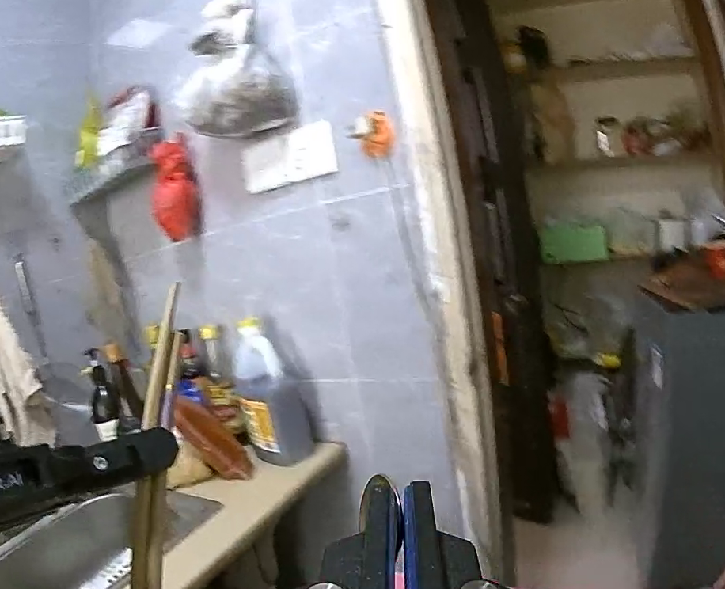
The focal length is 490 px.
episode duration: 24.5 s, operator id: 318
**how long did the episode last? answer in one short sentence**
the episode lasted 24.5 s.

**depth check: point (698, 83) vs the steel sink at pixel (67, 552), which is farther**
point (698, 83)

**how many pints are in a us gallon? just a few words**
8 pints

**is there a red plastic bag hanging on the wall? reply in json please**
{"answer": "yes"}

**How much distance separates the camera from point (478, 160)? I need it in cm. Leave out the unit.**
143

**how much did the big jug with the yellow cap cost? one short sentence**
i can't tell its price from a photo.

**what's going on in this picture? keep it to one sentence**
it's a tiled kitchen corner with bottles on a counter by a metal sink, bags hanging on the wall, and a doorway to a room with cluttered shelves.

